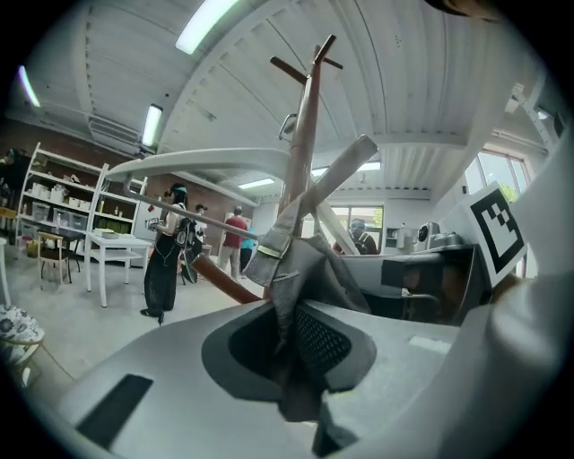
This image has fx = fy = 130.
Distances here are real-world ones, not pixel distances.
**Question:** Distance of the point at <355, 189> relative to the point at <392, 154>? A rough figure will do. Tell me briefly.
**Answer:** Around 1.6 metres, point to point.

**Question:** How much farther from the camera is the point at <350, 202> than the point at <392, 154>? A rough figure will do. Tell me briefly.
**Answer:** It's 1.7 metres farther away.

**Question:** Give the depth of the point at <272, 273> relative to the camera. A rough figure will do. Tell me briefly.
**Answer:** 0.1 metres, roughly.

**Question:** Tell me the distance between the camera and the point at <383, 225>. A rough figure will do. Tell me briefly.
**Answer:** Depth: 3.0 metres.

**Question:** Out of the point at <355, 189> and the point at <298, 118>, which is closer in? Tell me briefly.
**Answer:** Should be the point at <298, 118>.

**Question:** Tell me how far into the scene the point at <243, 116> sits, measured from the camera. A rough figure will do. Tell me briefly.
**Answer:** 1.7 metres, roughly.

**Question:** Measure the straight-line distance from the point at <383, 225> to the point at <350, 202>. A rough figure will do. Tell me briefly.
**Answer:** roughly 1.1 metres

